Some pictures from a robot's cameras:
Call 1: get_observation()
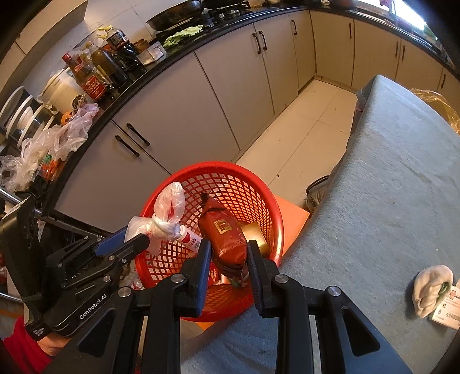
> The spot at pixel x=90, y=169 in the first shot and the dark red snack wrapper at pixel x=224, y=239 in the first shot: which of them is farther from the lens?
The spot at pixel x=90, y=169 in the first shot
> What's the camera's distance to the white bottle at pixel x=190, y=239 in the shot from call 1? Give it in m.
Approximately 0.292 m
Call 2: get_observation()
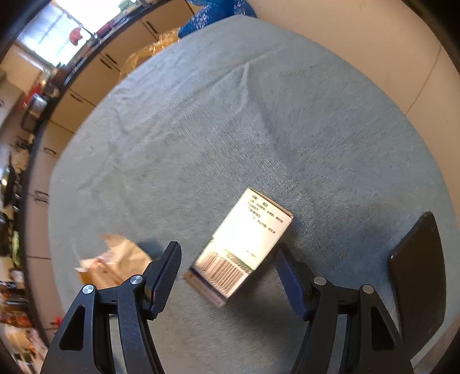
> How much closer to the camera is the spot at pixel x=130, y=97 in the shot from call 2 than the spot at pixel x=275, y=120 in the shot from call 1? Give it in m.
0.911 m
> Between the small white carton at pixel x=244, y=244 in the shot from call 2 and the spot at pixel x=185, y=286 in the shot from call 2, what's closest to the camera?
The small white carton at pixel x=244, y=244 in the shot from call 2
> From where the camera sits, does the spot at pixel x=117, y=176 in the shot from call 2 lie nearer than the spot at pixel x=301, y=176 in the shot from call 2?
Nope
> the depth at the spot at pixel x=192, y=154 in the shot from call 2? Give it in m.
Approximately 0.175 m
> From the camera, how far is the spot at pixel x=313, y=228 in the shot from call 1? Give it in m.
Approximately 0.169 m
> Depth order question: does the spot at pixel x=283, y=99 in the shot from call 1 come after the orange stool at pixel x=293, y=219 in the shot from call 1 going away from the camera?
Yep
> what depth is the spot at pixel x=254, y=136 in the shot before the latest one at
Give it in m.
Approximately 1.102 m
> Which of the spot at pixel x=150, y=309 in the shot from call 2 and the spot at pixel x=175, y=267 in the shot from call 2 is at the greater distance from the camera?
The spot at pixel x=175, y=267 in the shot from call 2
